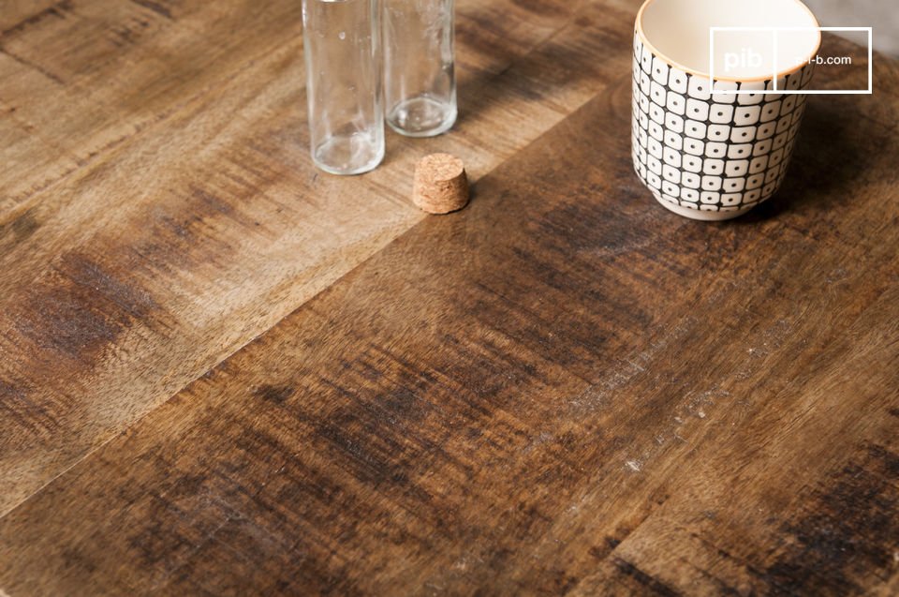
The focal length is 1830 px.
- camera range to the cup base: 0.813 m
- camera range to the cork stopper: 0.807 m
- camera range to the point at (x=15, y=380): 0.745 m
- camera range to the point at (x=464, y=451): 0.718 m
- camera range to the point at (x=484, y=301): 0.776 m
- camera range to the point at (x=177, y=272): 0.791 m
